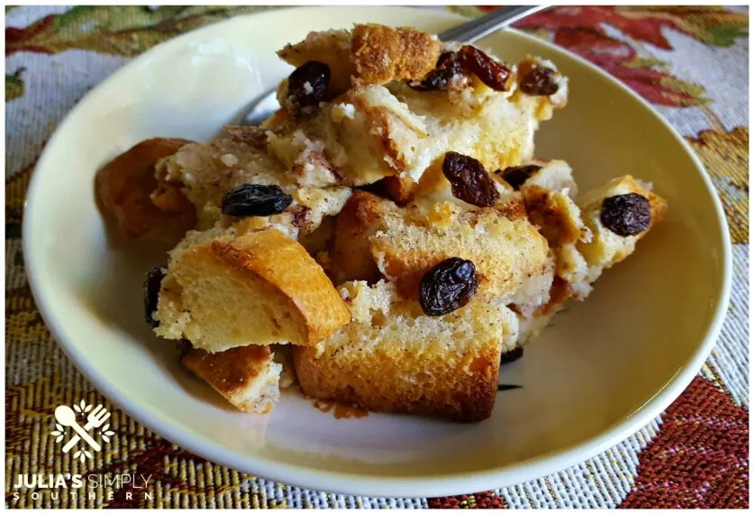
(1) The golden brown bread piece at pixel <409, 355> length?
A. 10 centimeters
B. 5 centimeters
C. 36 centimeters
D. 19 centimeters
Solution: B.
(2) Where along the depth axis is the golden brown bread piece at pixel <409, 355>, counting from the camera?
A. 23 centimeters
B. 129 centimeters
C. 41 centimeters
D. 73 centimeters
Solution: A.
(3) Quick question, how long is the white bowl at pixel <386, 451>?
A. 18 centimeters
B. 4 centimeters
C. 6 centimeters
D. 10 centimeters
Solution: A.
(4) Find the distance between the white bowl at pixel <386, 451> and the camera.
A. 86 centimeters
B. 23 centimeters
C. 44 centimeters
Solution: B.
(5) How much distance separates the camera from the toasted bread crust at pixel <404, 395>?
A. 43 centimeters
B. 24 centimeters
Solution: B.
